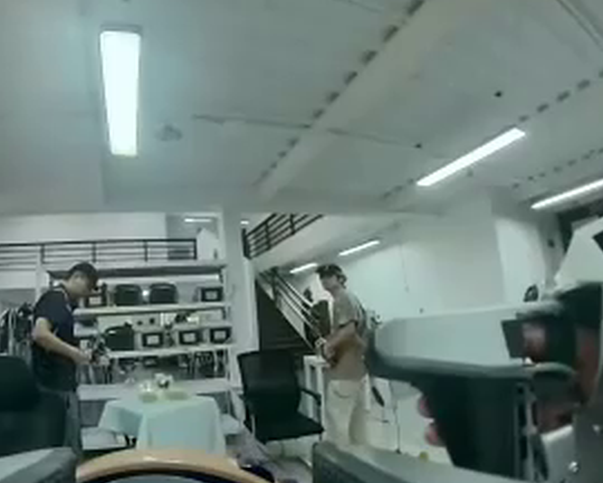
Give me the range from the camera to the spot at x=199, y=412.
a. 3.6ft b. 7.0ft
b
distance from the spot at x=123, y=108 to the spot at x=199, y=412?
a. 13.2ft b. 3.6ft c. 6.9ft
c
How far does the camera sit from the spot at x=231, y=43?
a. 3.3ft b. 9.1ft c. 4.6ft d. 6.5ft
d
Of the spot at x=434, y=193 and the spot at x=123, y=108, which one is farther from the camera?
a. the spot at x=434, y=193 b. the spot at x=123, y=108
a
